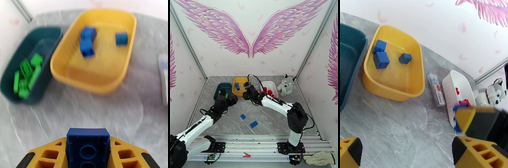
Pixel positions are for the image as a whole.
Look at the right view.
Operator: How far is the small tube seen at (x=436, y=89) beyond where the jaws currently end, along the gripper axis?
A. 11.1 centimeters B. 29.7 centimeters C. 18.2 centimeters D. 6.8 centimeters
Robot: B
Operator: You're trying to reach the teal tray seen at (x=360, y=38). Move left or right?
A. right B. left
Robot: B
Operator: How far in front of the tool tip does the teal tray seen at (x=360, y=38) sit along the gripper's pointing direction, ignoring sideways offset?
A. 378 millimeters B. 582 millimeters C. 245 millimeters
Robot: C
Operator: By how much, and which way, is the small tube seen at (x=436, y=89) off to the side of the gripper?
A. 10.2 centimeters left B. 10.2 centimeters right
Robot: B
